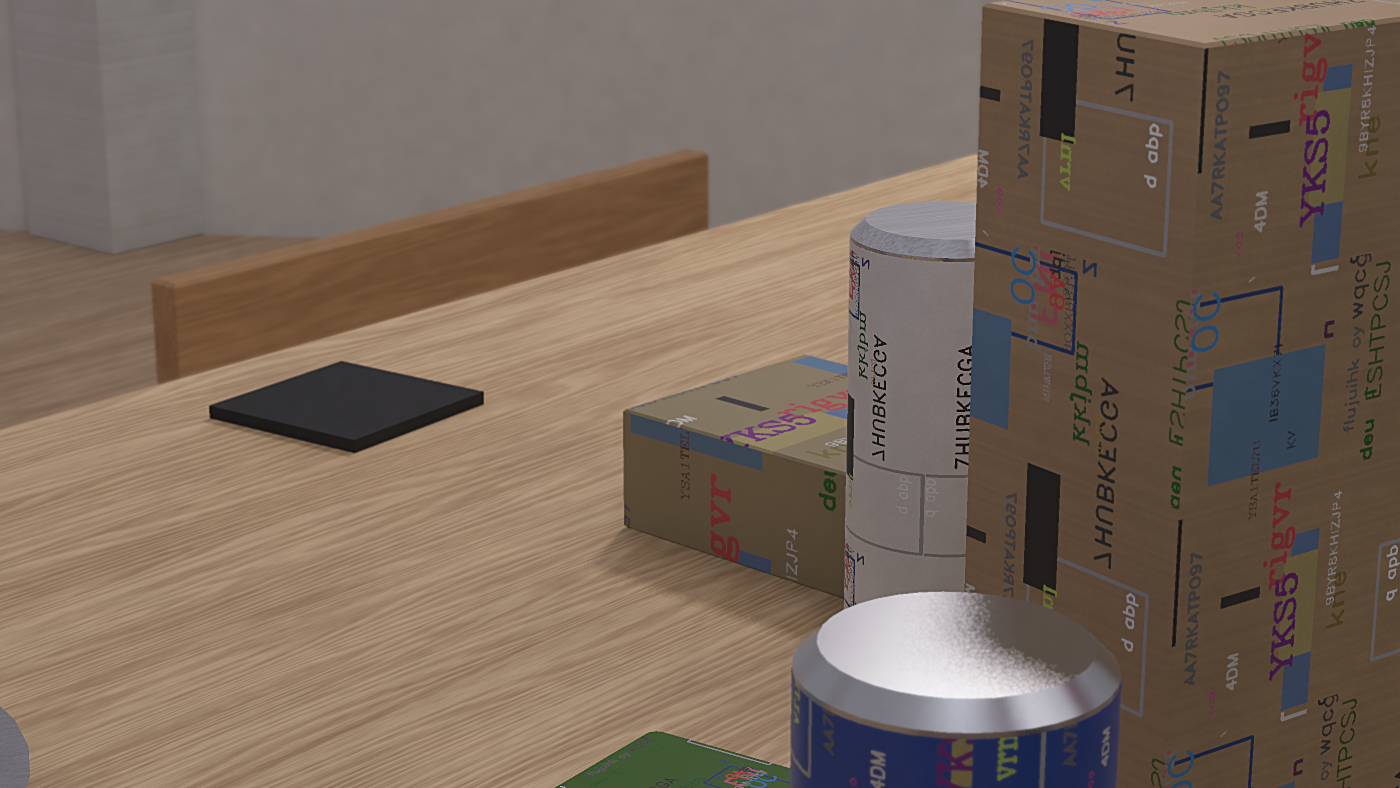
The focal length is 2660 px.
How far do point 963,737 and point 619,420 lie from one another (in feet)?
1.928

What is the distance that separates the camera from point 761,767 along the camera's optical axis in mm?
697

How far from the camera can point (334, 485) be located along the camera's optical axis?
91.7cm

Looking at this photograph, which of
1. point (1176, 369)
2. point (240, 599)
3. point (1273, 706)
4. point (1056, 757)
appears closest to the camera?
point (1056, 757)

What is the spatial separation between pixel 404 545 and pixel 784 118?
10.449 feet

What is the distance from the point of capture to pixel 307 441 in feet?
3.159

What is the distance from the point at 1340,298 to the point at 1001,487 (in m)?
0.079

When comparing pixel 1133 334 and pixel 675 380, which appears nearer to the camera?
pixel 1133 334

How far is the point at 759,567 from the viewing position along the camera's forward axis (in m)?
0.836

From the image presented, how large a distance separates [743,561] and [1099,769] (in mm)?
424

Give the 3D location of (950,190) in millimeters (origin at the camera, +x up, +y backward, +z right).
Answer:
(104, -1360, 128)

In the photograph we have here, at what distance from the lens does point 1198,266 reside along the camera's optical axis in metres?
0.492

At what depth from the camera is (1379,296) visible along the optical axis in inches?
20.64

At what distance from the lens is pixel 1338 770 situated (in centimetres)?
55.3

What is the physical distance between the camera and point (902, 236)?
0.696m

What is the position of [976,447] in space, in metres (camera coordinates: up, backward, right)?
(-0.011, -0.551, 0.057)

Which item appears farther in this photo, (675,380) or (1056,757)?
(675,380)

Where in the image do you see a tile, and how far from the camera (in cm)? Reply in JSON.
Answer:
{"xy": [346, 406], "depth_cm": 98.7}
